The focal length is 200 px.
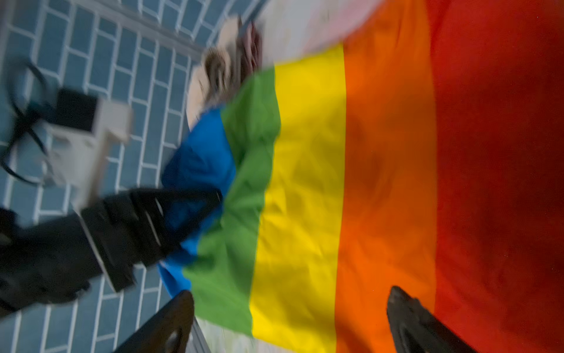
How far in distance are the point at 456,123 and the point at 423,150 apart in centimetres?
2.4

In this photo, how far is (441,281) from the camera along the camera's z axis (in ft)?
0.429

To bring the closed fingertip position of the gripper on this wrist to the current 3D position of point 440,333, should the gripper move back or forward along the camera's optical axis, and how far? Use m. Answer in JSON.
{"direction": "back", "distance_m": 0.027}

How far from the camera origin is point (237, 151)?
210 millimetres

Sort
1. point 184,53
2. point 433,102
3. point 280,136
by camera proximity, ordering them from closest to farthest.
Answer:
point 433,102, point 280,136, point 184,53

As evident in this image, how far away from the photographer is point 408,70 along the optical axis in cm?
15.6

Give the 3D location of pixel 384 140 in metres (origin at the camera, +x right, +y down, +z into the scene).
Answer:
(0.080, -0.033, 0.163)

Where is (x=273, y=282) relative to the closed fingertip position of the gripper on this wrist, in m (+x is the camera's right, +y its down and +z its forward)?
(-0.010, 0.029, 0.076)

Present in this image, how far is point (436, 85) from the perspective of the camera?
0.472 feet

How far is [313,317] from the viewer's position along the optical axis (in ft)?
0.532

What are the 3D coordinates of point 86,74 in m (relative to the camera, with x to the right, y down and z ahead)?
(-0.469, -0.240, 0.465)

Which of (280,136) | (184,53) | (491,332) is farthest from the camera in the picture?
(184,53)

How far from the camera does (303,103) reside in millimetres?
198

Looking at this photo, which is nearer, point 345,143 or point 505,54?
point 505,54

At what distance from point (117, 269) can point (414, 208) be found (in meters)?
0.206

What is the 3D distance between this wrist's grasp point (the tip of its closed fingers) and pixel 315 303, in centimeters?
8.6

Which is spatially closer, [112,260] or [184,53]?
[112,260]

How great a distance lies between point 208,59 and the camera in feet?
1.215

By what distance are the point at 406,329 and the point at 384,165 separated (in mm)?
111

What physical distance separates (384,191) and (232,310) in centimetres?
15.8

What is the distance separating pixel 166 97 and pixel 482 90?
66.1cm

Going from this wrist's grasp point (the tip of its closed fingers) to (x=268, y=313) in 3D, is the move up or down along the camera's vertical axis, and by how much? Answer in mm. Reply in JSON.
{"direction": "down", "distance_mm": 49}

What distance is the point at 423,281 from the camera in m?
0.136

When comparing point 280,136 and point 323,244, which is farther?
point 280,136

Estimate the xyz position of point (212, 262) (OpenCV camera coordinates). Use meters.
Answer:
(-0.065, 0.065, 0.174)

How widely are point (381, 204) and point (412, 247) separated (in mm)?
35

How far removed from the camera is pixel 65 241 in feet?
0.416
